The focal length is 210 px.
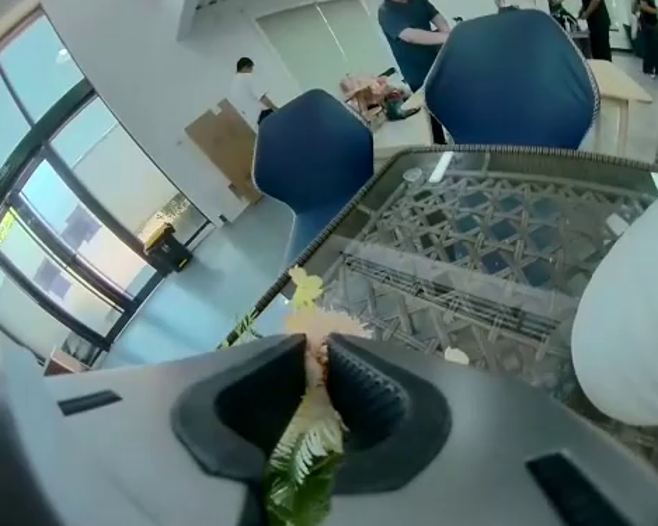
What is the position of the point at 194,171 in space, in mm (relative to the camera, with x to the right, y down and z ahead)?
(-1775, -1159, 2328)

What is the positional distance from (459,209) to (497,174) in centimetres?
8.9

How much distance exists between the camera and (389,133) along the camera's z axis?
2750 millimetres

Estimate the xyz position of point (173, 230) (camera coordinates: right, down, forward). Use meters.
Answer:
(-1.999, -0.366, 2.330)

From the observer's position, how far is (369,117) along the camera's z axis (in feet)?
10.314

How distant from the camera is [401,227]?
0.914ft

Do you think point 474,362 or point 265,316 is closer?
point 474,362

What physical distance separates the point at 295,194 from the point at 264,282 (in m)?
0.921

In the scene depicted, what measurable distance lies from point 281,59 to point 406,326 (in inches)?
160.11

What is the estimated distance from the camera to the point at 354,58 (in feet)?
10.810

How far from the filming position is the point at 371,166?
0.701 meters

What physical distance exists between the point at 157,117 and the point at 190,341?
8.595 feet

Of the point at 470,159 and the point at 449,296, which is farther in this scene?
the point at 470,159

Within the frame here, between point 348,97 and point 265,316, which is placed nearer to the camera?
point 265,316

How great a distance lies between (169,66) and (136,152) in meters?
1.207

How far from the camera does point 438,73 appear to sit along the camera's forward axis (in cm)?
41.9

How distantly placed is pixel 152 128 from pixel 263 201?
5.712 feet

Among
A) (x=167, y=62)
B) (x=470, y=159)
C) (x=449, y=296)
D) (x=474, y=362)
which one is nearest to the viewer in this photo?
(x=474, y=362)

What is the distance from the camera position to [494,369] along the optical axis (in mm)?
140

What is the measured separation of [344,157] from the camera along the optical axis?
2.215ft

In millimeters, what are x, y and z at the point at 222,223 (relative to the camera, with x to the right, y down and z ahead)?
(-1531, -538, 2807)

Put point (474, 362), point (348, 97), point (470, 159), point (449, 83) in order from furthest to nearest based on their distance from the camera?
1. point (348, 97)
2. point (449, 83)
3. point (470, 159)
4. point (474, 362)

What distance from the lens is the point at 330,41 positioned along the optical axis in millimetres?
2839
